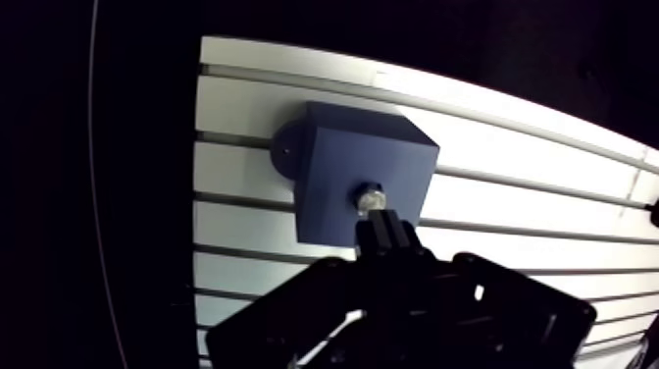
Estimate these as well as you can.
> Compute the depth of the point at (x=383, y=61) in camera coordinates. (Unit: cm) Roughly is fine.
26
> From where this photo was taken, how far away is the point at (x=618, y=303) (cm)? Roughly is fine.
42
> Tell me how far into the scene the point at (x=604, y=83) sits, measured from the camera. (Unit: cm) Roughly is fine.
28
